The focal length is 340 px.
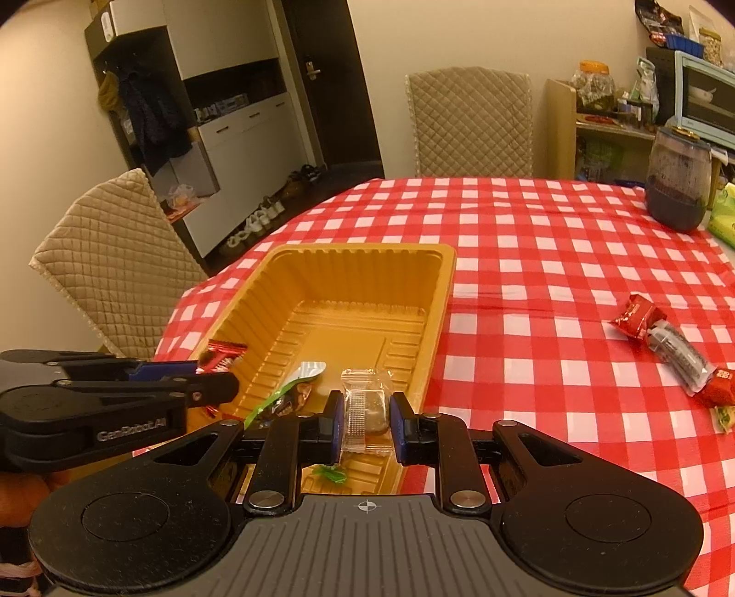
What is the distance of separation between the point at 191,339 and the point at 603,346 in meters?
0.480

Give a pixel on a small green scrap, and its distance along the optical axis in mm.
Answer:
(331, 473), 241 mm

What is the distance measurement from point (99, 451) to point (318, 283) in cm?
32.1

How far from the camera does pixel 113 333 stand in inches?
27.53

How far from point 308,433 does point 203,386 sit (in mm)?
109

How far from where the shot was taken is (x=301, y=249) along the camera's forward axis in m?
0.383

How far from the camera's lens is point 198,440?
0.078m

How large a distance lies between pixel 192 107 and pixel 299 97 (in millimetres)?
1245

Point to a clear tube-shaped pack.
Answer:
(680,354)

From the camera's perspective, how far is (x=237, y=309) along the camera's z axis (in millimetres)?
333

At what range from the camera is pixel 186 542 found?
0.134 feet

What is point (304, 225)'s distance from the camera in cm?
57.7

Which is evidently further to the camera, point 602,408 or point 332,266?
point 332,266

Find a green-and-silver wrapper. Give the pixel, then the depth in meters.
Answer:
(294, 386), 0.290 meters

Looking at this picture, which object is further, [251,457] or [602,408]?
[602,408]

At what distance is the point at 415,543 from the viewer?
0.046 meters

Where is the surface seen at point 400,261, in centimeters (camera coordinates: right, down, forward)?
(3.5, -5.7, 34.8)

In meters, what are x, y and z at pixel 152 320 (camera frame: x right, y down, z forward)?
(-0.599, 0.009, 0.832)

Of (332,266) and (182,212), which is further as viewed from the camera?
(182,212)

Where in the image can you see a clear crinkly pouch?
[365, 404]

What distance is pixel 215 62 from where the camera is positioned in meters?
1.759
